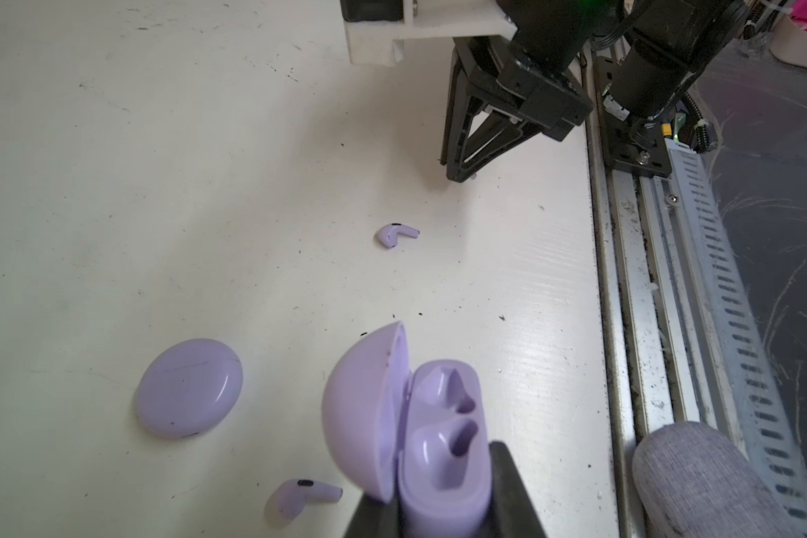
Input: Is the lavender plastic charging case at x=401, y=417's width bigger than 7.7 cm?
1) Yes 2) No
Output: 2)
